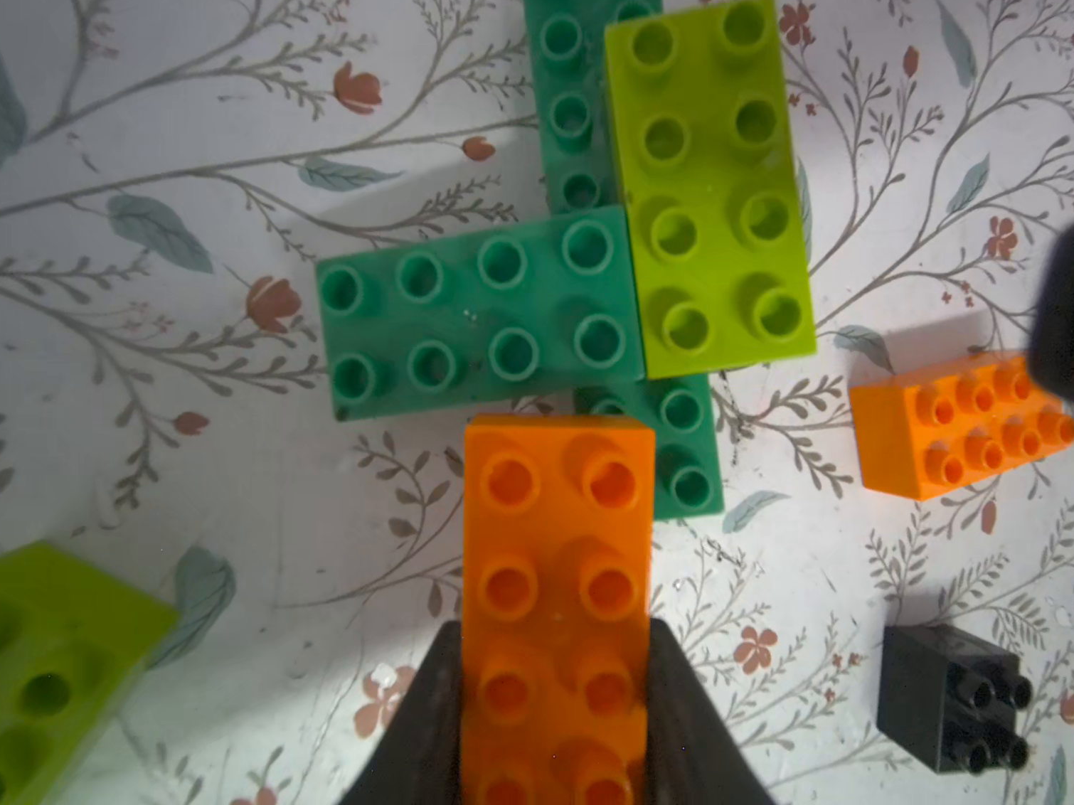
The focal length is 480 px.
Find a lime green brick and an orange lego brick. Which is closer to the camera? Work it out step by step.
Lime green brick: at (695, 65), depth ≈ 9.5 cm
Orange lego brick: at (557, 474), depth ≈ 7.3 cm
Comparison: 7.3 < 9.5
Closer: orange lego brick
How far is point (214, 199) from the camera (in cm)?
10.8
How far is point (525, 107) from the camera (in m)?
0.12
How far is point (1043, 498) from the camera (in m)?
0.18
